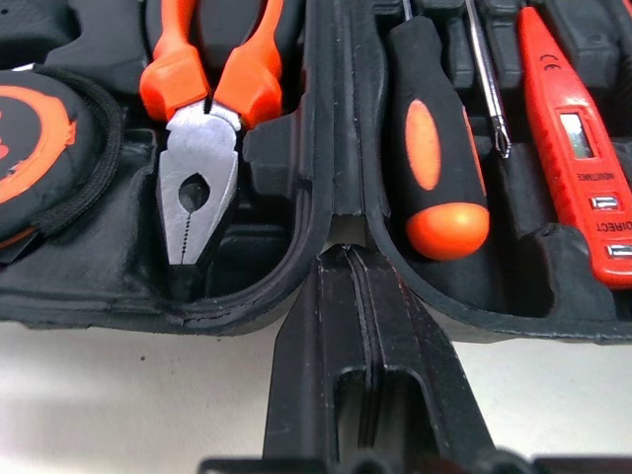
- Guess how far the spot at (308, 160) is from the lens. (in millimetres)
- Depth: 105 mm.
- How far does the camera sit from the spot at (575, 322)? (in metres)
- 0.092 m from the camera.
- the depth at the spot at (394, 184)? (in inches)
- It's about 4.6 in away.
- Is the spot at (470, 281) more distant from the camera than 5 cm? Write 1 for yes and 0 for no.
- 1
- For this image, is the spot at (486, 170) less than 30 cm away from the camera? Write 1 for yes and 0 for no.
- 1
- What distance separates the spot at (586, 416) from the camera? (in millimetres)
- 120 mm, roughly.
